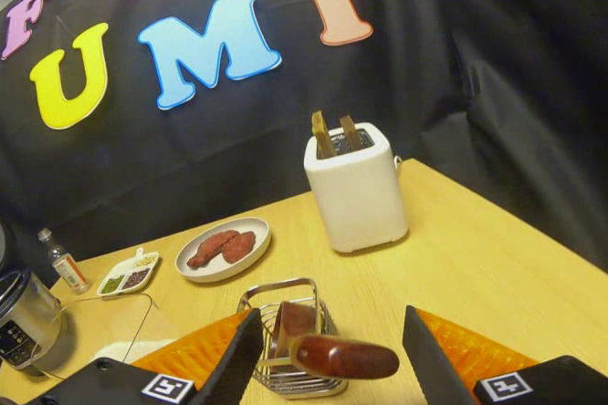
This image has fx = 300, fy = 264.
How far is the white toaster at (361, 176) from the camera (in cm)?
38.8
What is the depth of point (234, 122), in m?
0.714
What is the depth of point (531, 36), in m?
0.497
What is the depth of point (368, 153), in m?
0.356
